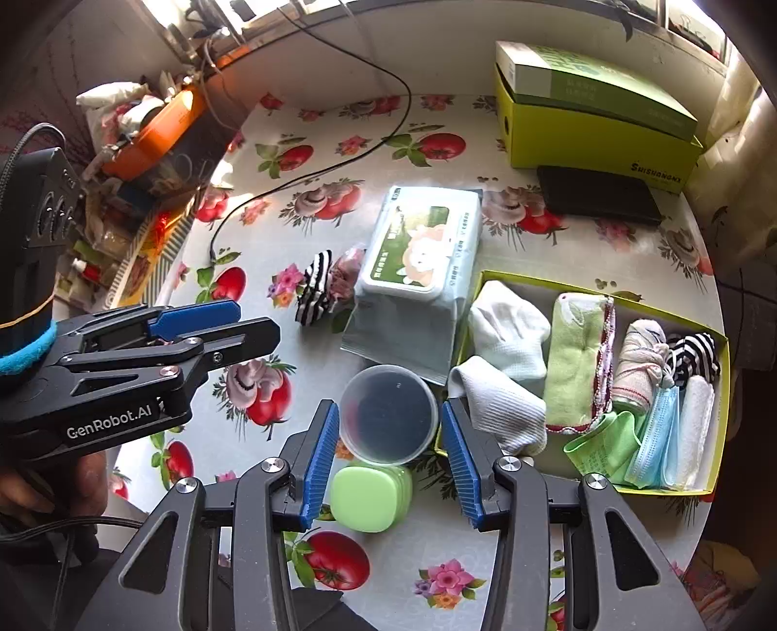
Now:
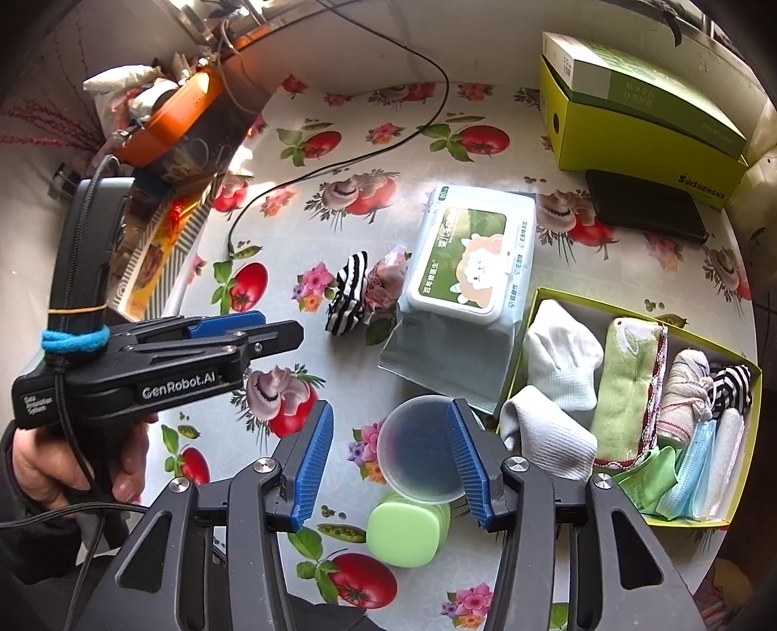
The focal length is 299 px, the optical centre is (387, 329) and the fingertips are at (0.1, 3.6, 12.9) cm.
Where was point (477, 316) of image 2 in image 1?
[420, 294]
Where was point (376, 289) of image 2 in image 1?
[339, 281]
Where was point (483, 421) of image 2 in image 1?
[435, 391]
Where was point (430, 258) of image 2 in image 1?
[381, 248]
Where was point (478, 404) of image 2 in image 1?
[431, 377]
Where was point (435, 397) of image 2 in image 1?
[386, 367]
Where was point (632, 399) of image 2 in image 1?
[581, 367]
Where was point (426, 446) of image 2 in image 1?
[381, 413]
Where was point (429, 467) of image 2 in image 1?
[384, 432]
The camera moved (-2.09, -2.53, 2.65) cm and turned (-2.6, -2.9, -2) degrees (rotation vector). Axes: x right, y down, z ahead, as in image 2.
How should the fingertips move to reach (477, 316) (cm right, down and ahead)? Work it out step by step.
Same point in image 1: (420, 294)
Lens distortion: small
Without the rotation = (420, 294) rotated by (2.6, 2.9, 2) degrees = (437, 281)
Parallax in x = 437 - 477 = -40 px
Pixels from centre = 437 - 387 = 50 px
Depth = (focal length × move right - pixels from centre × move ahead) / parallax = (299 × (-2.09) - 50 × 2.65) / (-40) = (-624.91 - 132.5) / (-40) = -757.41 / (-40) = 18.9 cm
Right of the camera = (x - centre x) × depth / focal length = (477 - 387) × 18.9 / 299 = 5.7 cm
Down from the camera = (y - centre y) × depth / focal length = (316 - 329) × 18.9 / 299 = -0.8 cm
From the fingertips = (right, down, depth) - fingertips = (5.7, -0.8, 18.9) - (0.1, 3.6, 12.9) = (5.6, -4.4, 6.0) cm
Between the fingers? no
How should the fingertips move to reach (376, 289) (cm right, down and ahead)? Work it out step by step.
Same point in image 1: (339, 281)
Lens distortion: small
Without the rotation = (339, 281) rotated by (2.6, 2.9, 2) degrees = (356, 266)
Parallax in y = 266 - 289 = -23 px
Pixels from centre = 266 - 329 = -63 px
Depth = (focal length × move down - pixels from centre × move ahead) / parallax = (299 × (-2.53) - (-63) × 2.65) / (-23) = (-756.47 - (-166.95)) / (-23) = -589.52 / (-23) = 25.6 cm
Right of the camera = (x - centre x) × depth / focal length = (376 - 387) × 25.6 / 299 = -0.9 cm
Down from the camera = (y - centre y) × depth / focal length = (289 - 329) × 25.6 / 299 = -3.4 cm
From the fingertips = (right, down, depth) - fingertips = (-0.9, -3.4, 25.6) - (0.1, 3.6, 12.9) = (-1.0, -7.0, 12.7) cm
Between the fingers? no
